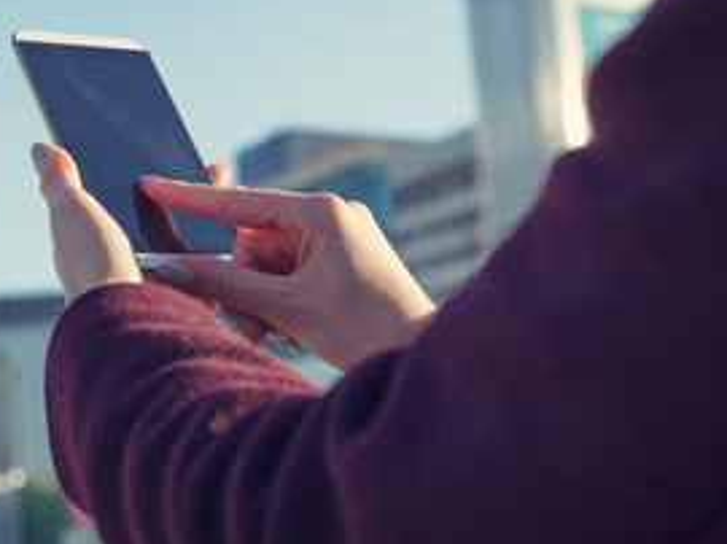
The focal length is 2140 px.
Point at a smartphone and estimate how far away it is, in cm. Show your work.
Location: (119, 136)
Endpoints: (52, 33), (197, 251)
Size in pixels = √((197 - 52)² + (251 - 33)²) = 262 px
Real size ≈ 14.0 cm
Distance from the camera = focal length × real size / size in pixels = 2140 × 14.0 / 262 = 114.4 cm
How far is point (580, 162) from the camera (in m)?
0.69
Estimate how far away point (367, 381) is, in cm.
72.5
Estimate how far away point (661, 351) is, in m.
0.67
